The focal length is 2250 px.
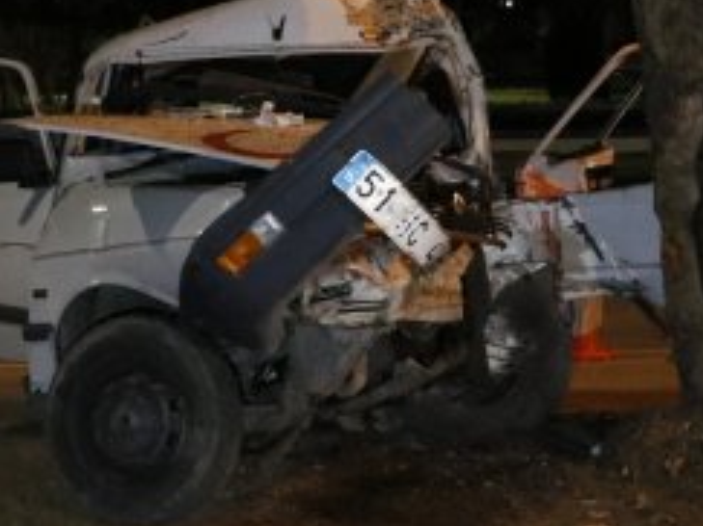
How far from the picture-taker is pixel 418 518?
24.1 feet

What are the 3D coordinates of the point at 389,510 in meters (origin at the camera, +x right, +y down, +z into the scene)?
(0.12, 0.82, 7.47)

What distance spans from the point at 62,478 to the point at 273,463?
733mm

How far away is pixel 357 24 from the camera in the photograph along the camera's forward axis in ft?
28.3

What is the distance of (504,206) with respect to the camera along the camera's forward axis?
824 cm

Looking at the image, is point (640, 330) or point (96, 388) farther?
point (640, 330)

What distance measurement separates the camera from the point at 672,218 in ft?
25.2

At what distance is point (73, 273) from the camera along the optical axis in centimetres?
808

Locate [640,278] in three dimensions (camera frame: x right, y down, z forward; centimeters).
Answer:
(112, 6, 867)

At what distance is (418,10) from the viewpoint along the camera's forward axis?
897 centimetres

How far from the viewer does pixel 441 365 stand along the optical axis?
317 inches

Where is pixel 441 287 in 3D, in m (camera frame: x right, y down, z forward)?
(0.31, 0.08, 7.69)

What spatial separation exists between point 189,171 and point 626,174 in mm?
22400

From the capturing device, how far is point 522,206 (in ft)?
28.1

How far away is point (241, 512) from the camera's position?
757 centimetres

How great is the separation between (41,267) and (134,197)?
0.46m

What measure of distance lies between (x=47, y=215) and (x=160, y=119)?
77cm

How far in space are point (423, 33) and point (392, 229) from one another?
201cm

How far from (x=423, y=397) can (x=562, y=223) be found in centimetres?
90

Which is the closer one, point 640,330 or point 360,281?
point 360,281
